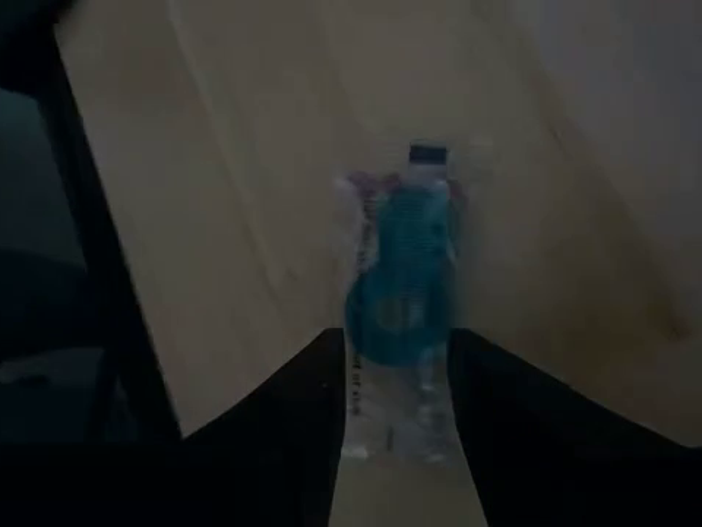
What's the straight distance from the spot at (455, 46) over to the spot at (269, 123)? I need it in inches.
Approximately 2.2 in.
Tell me the distance from the viewpoint to the spot at (269, 123). I need it in inches.
Roughly 5.4 in from the viewpoint.
Please identify which of the spot at (337, 233) and the spot at (519, 240) is nearest the camera.
Closer: the spot at (519, 240)
the spot at (193, 34) or the spot at (648, 236) nearer to camera
The spot at (648, 236) is nearer.
distance camera the spot at (388, 333)
I need it in inches.
Approximately 4.2 in.
distance the spot at (519, 240) and the spot at (337, 233)
I need it in inches.
Straight line: 1.8 in.
What is the depth value of the spot at (455, 46)? I need it in inches.
Its depth is about 4.4 in.
Could you tell me how far apart the spot at (388, 333) and the spot at (193, 34) really are? I need it in inches.
Somewhere around 4.5 in.
